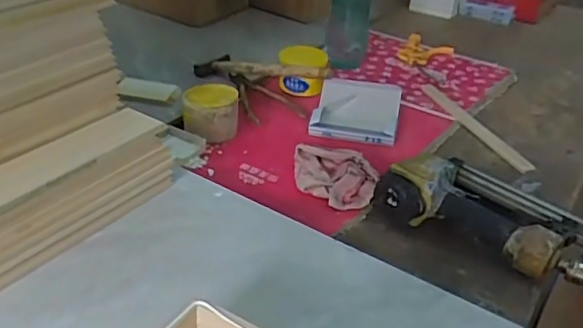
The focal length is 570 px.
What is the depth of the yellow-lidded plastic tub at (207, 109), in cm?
81.6
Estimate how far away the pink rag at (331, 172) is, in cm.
71.1
